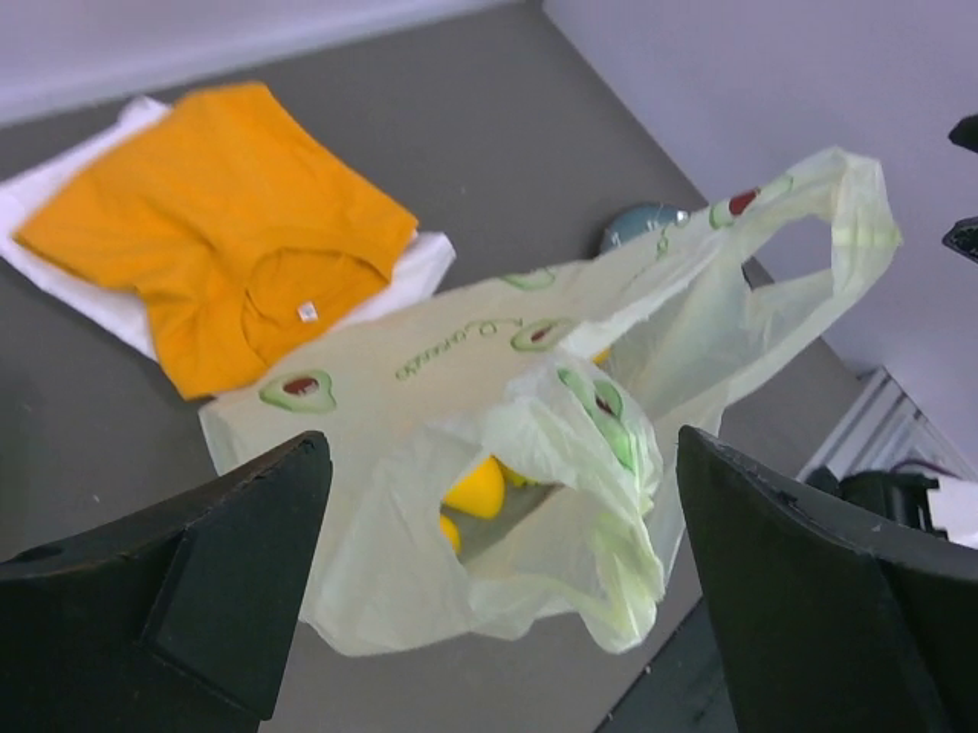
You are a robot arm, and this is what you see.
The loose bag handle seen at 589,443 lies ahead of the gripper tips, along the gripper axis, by 0.07 metres.
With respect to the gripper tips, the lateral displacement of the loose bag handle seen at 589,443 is 0.04 metres right.
